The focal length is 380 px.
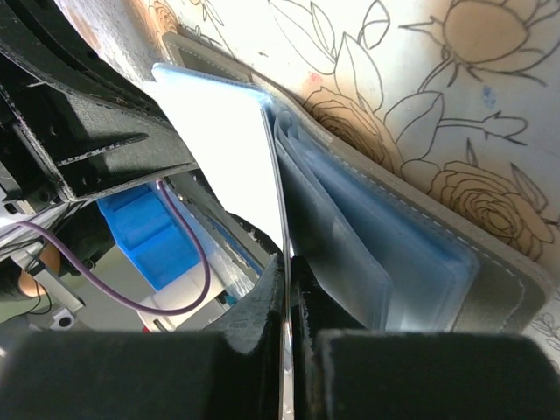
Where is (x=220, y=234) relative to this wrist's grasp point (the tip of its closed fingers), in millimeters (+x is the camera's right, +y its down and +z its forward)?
(-61, 3, 213)

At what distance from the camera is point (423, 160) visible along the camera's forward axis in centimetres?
8.3

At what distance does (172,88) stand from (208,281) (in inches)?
14.94

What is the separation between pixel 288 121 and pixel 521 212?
6.8 cm

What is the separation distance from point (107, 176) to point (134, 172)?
1.7 cm

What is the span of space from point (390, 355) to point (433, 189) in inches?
2.46

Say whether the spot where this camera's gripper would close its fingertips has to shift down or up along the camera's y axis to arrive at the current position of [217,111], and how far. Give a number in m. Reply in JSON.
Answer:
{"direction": "up", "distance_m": 0.056}

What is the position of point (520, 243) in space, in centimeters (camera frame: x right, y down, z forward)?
(4.8, 0.7, 7.4)

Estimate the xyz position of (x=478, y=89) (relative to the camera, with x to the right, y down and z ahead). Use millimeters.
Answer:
(33, -20, 62)

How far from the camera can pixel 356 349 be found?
3.2cm

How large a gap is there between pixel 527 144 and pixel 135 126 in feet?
0.59

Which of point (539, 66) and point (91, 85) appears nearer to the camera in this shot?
point (539, 66)

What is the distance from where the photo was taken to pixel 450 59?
0.06 meters

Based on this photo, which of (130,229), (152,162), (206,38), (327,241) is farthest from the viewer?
(130,229)

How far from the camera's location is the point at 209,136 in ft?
0.51

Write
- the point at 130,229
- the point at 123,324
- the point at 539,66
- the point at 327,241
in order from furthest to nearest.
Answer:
the point at 123,324 > the point at 130,229 > the point at 327,241 > the point at 539,66

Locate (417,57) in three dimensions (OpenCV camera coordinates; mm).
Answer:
(25, -28, 68)

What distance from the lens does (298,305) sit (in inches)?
3.70

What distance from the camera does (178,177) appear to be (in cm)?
39.6

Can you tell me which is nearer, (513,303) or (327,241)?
(513,303)

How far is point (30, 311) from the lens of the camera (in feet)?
2.81

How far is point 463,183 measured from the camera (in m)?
0.08

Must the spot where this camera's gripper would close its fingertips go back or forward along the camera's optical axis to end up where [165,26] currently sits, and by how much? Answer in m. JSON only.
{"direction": "forward", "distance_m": 0.019}

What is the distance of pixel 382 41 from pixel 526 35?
2.7cm

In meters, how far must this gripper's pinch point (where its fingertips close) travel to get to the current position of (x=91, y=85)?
0.13

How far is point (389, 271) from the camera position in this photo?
104 mm

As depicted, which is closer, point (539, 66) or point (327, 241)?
point (539, 66)
